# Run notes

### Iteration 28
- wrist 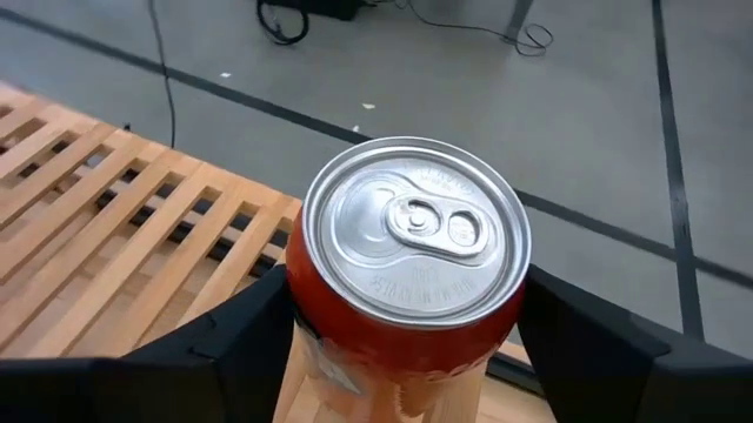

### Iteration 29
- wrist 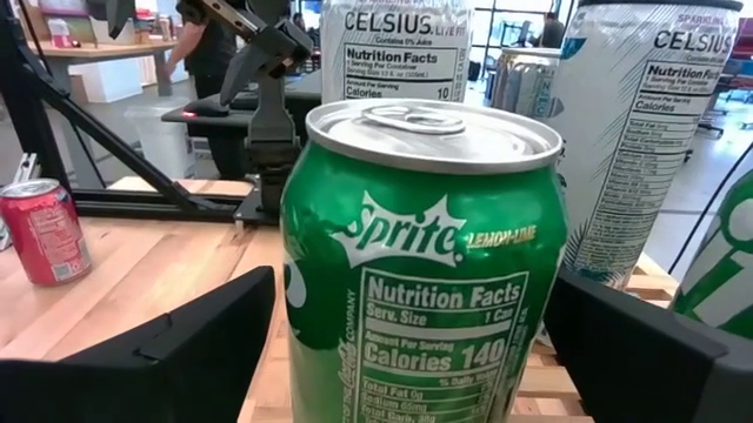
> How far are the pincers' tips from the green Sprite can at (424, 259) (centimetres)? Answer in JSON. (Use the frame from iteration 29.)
{"answer_cm": 4.3}
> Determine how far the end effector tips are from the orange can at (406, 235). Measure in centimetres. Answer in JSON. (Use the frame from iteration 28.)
{"answer_cm": 2.7}
